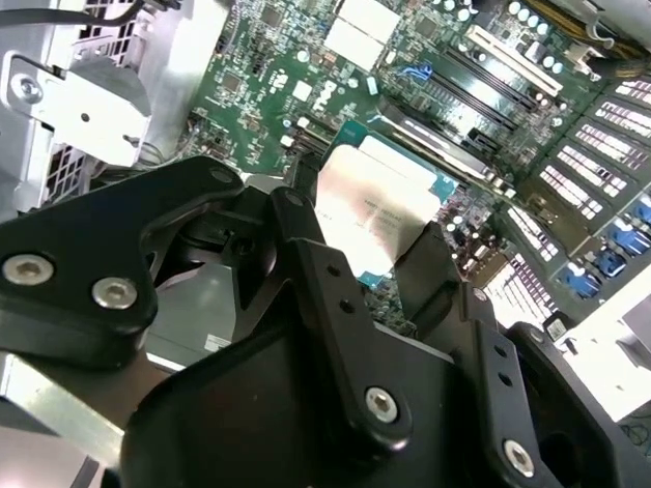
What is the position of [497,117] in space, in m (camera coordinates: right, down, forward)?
(0.146, -0.108, 0.349)

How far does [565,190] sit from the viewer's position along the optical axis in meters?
0.324

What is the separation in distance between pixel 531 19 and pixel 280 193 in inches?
11.56

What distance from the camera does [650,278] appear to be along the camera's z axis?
0.813 feet

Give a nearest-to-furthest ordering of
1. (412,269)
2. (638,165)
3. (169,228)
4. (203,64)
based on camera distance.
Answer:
(169,228), (412,269), (638,165), (203,64)

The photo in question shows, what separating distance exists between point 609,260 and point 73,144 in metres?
0.374

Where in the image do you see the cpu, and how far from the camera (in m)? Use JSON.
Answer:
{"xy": [377, 209], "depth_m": 0.147}

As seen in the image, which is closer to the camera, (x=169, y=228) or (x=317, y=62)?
(x=169, y=228)

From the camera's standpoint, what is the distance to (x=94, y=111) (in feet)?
0.883

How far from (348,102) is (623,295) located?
0.244 meters

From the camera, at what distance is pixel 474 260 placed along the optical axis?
407 mm

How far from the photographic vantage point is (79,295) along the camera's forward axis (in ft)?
0.212

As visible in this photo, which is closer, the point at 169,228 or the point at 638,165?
the point at 169,228

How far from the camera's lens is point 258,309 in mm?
101

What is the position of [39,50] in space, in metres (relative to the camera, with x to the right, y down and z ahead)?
(-0.180, -0.122, 0.253)

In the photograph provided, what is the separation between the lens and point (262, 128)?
1.185 feet

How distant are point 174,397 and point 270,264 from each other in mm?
50

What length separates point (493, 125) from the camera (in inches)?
13.97
